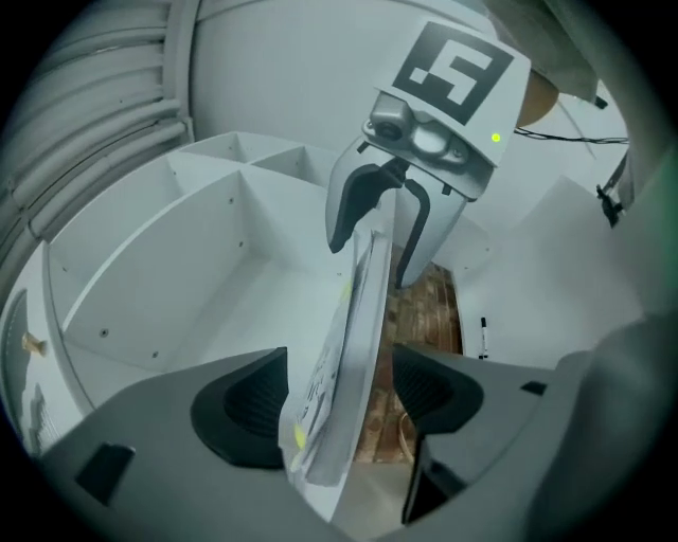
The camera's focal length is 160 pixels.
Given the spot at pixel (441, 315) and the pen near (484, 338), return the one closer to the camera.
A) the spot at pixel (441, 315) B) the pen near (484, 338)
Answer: B
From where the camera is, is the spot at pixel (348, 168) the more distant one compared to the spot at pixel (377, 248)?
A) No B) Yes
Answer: A
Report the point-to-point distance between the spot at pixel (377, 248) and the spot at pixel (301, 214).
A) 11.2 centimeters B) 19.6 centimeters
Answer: B
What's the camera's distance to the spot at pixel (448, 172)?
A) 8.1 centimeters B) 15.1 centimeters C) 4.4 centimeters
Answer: A
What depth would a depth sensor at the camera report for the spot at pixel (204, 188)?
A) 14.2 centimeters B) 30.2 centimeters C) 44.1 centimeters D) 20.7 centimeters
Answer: D
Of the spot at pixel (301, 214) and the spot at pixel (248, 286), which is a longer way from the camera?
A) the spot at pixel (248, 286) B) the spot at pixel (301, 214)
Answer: A
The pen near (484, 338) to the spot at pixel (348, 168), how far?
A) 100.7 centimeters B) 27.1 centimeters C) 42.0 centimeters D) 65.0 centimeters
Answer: D
